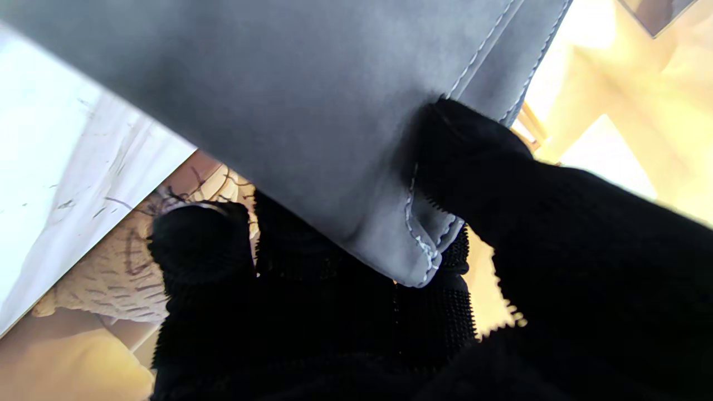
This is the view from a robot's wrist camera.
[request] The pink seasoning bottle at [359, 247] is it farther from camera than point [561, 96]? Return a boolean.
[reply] no pink seasoning bottle in this image
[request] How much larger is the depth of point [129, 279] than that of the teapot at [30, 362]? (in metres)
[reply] teapot not visible
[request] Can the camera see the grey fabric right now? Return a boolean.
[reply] true
